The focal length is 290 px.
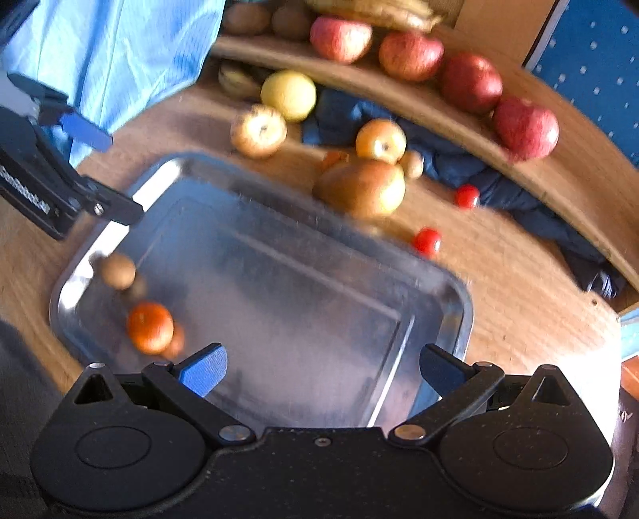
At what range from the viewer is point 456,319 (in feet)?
0.69

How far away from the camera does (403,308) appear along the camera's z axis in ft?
0.72

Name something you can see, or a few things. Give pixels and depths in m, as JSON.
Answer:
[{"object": "small brown fruit", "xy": [118, 270], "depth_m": 0.180}, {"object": "tangerine", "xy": [150, 327], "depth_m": 0.165}, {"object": "tray", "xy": [300, 288], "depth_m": 0.217}]

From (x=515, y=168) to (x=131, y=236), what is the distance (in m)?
0.35

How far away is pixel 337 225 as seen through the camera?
0.761ft

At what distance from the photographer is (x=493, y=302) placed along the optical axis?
23.5 centimetres

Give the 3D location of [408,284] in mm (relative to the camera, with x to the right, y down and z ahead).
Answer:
(67, 8, 229)

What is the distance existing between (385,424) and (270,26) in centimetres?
43.3

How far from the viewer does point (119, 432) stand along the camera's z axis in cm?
4.7

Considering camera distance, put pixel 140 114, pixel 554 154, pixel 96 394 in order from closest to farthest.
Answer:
pixel 96 394 → pixel 554 154 → pixel 140 114

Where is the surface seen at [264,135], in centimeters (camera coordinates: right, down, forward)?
(-5.3, -12.6, 24.5)

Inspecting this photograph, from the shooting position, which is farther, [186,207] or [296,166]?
[296,166]

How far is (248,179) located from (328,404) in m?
0.19

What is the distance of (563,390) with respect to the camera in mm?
64

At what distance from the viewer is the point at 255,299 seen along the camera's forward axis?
8.20 inches

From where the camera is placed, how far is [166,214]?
0.23 m

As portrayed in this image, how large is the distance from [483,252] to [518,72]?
0.22 meters

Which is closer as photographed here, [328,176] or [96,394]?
[96,394]
